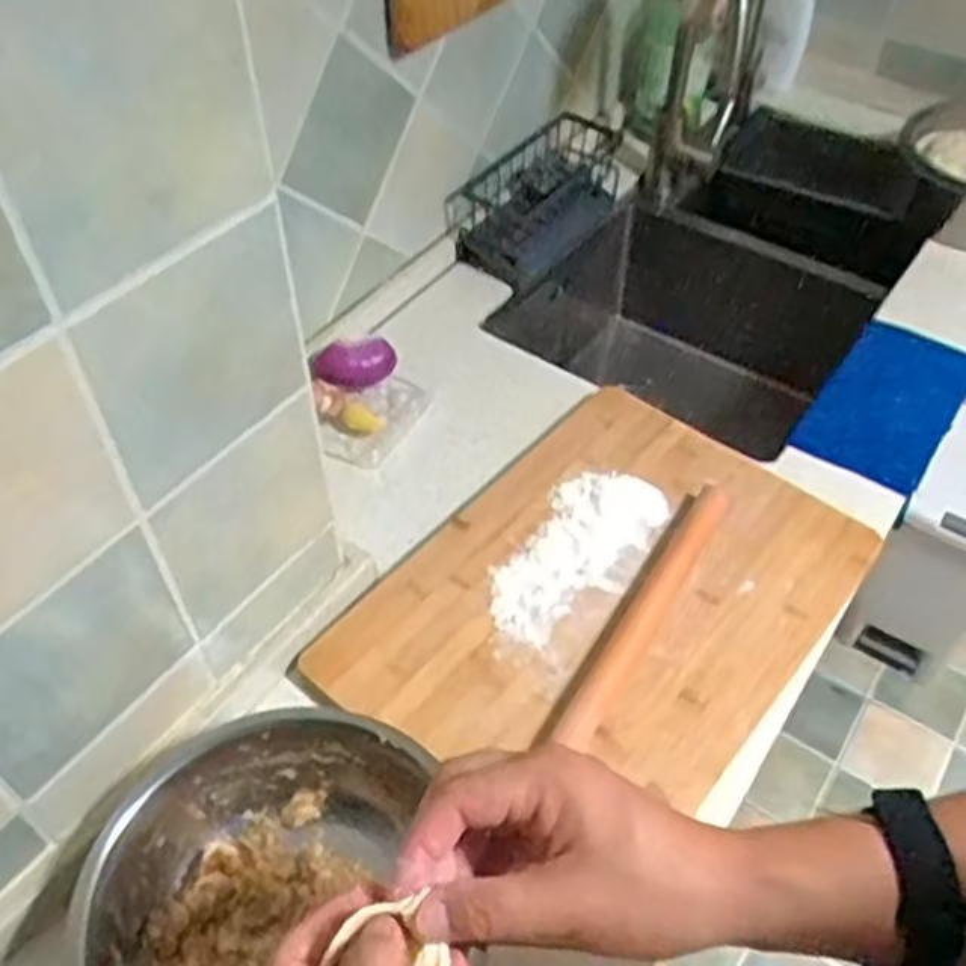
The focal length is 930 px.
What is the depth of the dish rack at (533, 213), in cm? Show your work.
Edge pixels: (460, 261), (620, 134)
True span ~ 26.2 cm
Apparent span = sqrt((620 - 460)**2 + (261 - 134)**2) = 204 px
Distance from the camera = focal length * true span / apparent span = 930 * 26.2 / 204 = 119.4 cm
